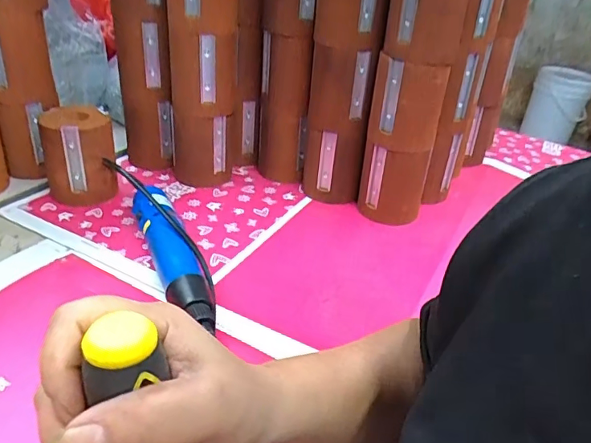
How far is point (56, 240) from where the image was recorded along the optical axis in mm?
542

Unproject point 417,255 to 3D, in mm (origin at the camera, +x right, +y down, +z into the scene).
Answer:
(134, 37, 548)

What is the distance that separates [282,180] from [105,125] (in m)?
0.25

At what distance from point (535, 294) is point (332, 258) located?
35.6cm

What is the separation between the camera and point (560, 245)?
195 mm

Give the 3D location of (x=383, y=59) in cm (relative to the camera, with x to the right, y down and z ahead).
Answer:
(9.6, -17.6, 54.3)

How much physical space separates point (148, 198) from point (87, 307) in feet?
1.15

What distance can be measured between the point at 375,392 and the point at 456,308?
7.8cm

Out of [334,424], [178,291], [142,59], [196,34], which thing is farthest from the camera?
[142,59]

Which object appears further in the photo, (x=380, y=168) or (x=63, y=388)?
(x=380, y=168)

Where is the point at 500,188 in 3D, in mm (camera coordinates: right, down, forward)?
(311, -49, 755)

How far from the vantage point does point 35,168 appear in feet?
2.02

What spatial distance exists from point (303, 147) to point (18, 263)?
1.193 feet

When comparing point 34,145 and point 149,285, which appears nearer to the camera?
point 149,285

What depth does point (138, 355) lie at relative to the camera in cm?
17.2

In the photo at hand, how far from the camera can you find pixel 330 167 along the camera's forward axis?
625 mm

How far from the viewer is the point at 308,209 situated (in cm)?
64.2

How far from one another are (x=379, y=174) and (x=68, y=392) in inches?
18.58

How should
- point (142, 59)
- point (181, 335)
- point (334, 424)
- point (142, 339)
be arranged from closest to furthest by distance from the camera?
point (142, 339) → point (181, 335) → point (334, 424) → point (142, 59)

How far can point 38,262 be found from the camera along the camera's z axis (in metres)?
0.51

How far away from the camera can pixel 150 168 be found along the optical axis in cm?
71.6

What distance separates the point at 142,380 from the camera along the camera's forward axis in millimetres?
175

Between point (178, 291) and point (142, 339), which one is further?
point (178, 291)
